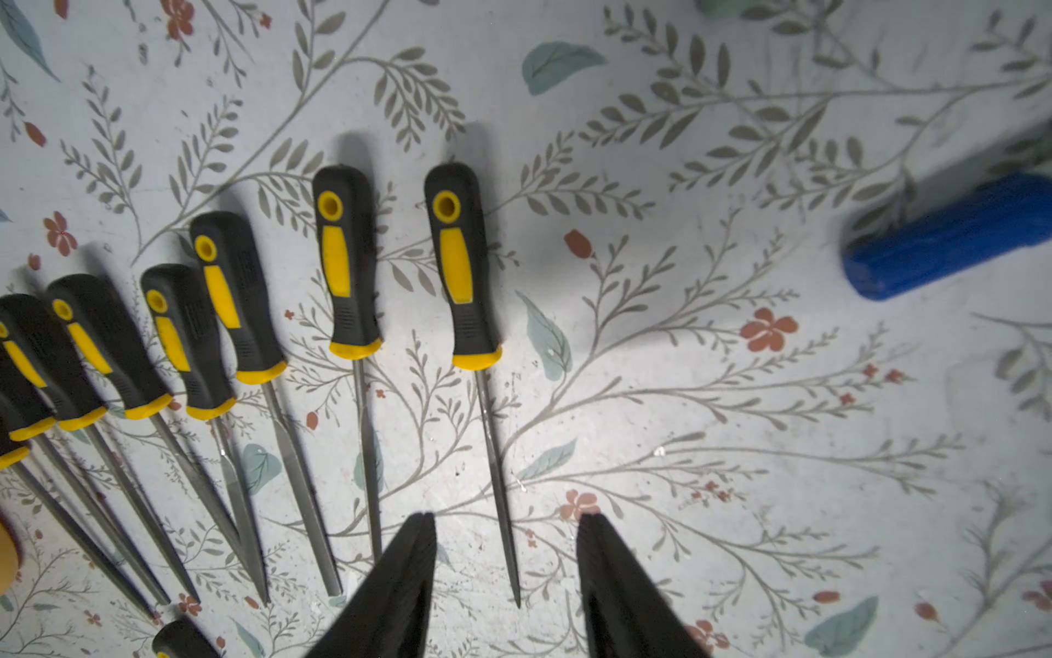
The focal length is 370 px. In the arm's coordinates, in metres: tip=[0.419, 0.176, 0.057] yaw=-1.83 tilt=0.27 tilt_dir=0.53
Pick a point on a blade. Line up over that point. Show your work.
Blade: pixel (480, 373)
Where the gripper would land: (537, 427)
Error right in the image ≈ -0.020 m
Error up in the image ≈ 0.023 m
Image right, in the arm's axes = (cos(yaw), sin(yaw)) = (cos(-1.83), sin(-1.83)) = (-0.256, -0.967)
Image up, in the arm's axes = (-sin(yaw), cos(yaw)) = (0.967, -0.256)
Move = error right · image right + error up · image up = -0.020 · (-0.256, -0.967) + 0.023 · (0.967, -0.256) = (0.027, 0.013) m
Goal = tip + move = (0.419, 0.176) + (0.027, 0.013) = (0.446, 0.189) m
Distance to move = √(0.027² + 0.013²) = 0.030 m
Lined up to begin with (within 0.02 m)? 0.030 ≥ 0.02, so no
